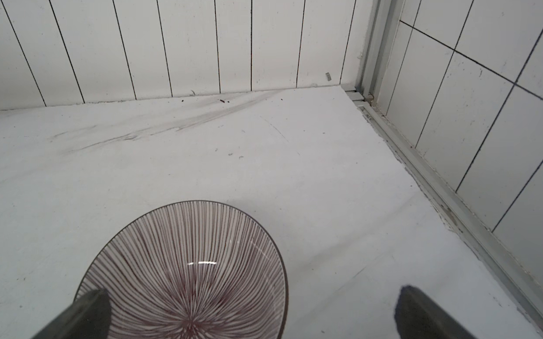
The distance between the lens and the spot at (335, 254) is 25.5 cm.
The distance between the lens and the spot at (485, 331) is 22.1 cm.
The distance separating the spot at (381, 75) and the spot at (468, 88) is roughly 15.5 cm.
Between the spot at (468, 88) and the spot at (381, 75), the one that comes first in depth is the spot at (468, 88).
Of the spot at (423, 270) and the spot at (42, 125), the one in front from the camera's view is the spot at (423, 270).
